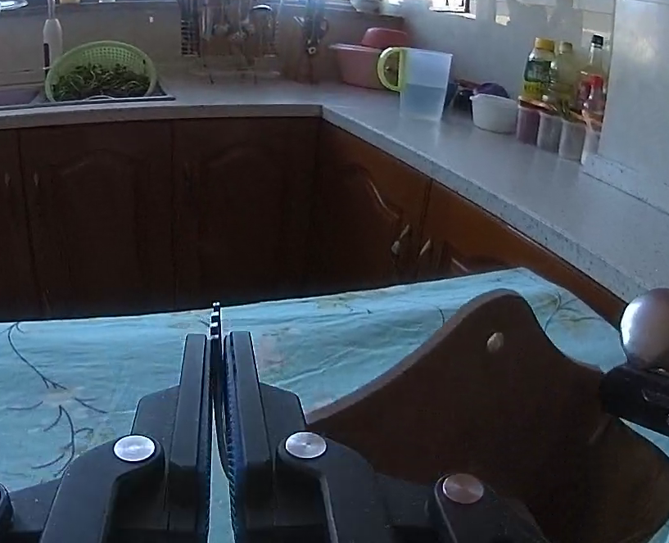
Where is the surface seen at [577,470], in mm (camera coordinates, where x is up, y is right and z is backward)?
(-70, 89, -154)

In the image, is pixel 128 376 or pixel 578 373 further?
pixel 128 376

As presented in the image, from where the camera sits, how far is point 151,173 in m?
1.059

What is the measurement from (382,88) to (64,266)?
100.5 centimetres

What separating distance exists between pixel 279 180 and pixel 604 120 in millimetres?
752

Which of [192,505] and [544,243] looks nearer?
[192,505]

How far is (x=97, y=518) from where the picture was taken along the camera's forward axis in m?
0.060

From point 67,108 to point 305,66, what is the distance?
776mm

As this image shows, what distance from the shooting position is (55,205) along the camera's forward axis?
99.7 centimetres

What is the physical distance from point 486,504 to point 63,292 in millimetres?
1228

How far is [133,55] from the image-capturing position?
1208mm

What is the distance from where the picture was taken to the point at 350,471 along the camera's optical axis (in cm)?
7.9

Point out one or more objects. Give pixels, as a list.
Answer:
- spoon (657, 327)

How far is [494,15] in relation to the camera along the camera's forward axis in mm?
1273

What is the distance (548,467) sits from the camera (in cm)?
15.0

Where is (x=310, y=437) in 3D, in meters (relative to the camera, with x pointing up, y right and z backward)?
(-0.030, -0.003, -0.087)

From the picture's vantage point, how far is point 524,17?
3.836 feet

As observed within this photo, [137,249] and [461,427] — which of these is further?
[137,249]
